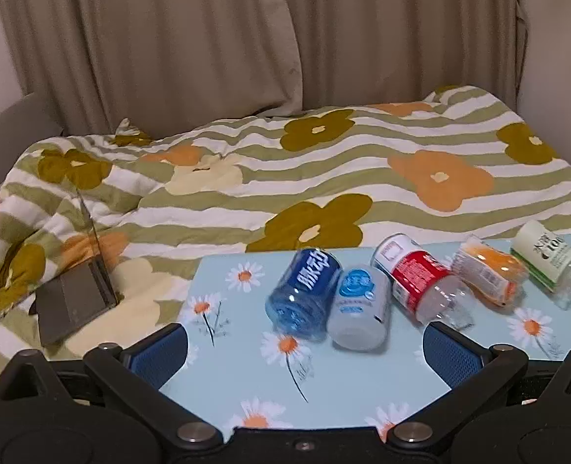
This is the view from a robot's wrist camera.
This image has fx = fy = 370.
Estimate the distance between the camera and pixel (x=547, y=110). In m, please. Tell me briefly. Looks like 1.076 metres.
Compute the depth of pixel (x=405, y=410) in camera coordinates. In m, please. Answer in a sentence. It's roughly 0.307 metres from the lens.
What's the camera's distance to pixel (x=15, y=255)? In m, please. Answer in a sentence. It's roughly 0.856 metres from the lens.
What's the distance to pixel (x=367, y=272) from the camera position? In m, please. Answer in a sentence. The camera is 0.378 metres from pixel (x=367, y=272).
What is the depth value of pixel (x=499, y=375)? In m, please. Answer in a sentence. Its depth is about 0.075 metres.
Is the separation between pixel (x=550, y=87) and the camera under 1.9 metres? Reply YES or NO. YES
How far does pixel (x=59, y=351) lie from the point of view of this shot? In m, please. Tell me briefly. Depth: 0.658 metres.
